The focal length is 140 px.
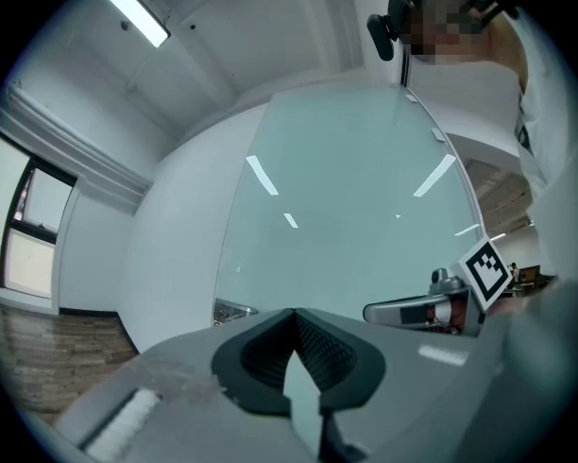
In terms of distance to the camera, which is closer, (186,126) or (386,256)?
(386,256)

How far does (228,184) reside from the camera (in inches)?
24.53

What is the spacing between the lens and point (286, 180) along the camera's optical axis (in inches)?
18.90

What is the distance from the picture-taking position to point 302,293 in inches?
13.92

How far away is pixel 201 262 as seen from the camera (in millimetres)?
538

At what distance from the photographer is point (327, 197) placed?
408mm

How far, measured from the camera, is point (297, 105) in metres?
0.630

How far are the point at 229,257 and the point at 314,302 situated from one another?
12.34 inches

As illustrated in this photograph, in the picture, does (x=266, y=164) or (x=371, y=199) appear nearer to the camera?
(x=371, y=199)

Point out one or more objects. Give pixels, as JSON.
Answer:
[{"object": "glass door", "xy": [351, 207]}]

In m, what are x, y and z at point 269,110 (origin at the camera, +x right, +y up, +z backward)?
(-0.114, 0.729, -0.705)

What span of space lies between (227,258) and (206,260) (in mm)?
138

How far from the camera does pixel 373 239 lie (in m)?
0.331

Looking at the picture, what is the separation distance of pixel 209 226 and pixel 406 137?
86.2 cm

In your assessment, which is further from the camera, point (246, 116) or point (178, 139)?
point (178, 139)

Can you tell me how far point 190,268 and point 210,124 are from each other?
1.906 m

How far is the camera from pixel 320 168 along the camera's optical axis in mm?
447

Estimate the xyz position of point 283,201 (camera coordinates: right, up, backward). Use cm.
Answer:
(-1.7, 9.7, -45.7)
